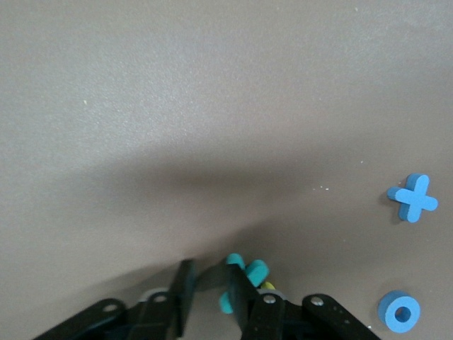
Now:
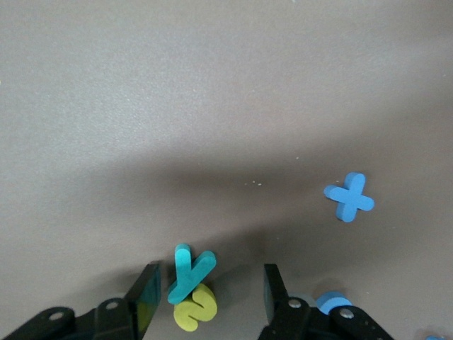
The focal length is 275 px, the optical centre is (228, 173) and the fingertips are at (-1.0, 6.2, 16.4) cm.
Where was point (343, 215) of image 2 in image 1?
[408, 216]
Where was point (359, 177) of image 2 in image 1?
[423, 178]
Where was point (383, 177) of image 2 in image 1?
[446, 177]
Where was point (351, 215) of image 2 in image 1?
[416, 216]
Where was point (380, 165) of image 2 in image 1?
[444, 166]
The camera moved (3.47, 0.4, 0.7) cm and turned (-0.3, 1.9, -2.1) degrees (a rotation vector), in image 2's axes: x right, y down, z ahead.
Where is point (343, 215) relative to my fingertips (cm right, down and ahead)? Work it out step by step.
In image 1: (408, 216)
Lens distortion: small
With the camera's turn undone = (408, 216) rotated by (0.3, -1.9, 2.1) degrees = (393, 220)
Parallax in x = 393 − 343 = 50 px
Pixels from centre = 393 − 228 = 165 px
Depth = (focal length × move right − pixels from centre × move ahead) ÷ parallax = (275 × 3.47 − 165 × 0.7) ÷ 50 = (954.25 − 115.5) ÷ 50 = 838.75 ÷ 50 = 16.8 cm
Right of the camera = (x − centre x) × depth ÷ focal length = (343 − 228) × 16.8 ÷ 275 = 7.0 cm
Down from the camera = (y − centre y) × depth ÷ focal length = (215 − 173) × 16.8 ÷ 275 = 2.6 cm
From the fingertips = (right, down, depth) − fingertips = (7.0, 2.6, 16.8) − (-1.0, 6.2, 16.4) = (8.0, -3.6, 0.4) cm
Is that point where the fingertips would close? no
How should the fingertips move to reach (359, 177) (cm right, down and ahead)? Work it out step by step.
In image 1: (423, 178)
Lens distortion: small
With the camera's turn undone = (423, 178) rotated by (0.3, -1.9, 2.1) degrees = (409, 183)
Parallax in x = 409 − 359 = 50 px
Pixels from centre = 409 − 228 = 181 px
Depth = (focal length × move right − pixels from centre × move ahead) ÷ parallax = (275 × 3.47 − 181 × 0.7) ÷ 50 = (954.25 − 126.7) ÷ 50 = 827.55 ÷ 50 = 16.6 cm
Right of the camera = (x − centre x) × depth ÷ focal length = (359 − 228) × 16.6 ÷ 275 = 7.9 cm
Down from the camera = (y − centre y) × depth ÷ focal length = (177 − 173) × 16.6 ÷ 275 = 0.2 cm
From the fingertips = (right, down, depth) − fingertips = (7.9, 0.2, 16.6) − (-1.0, 6.2, 16.4) = (8.9, -6.0, 0.2) cm
Is that point where the fingertips would close? no
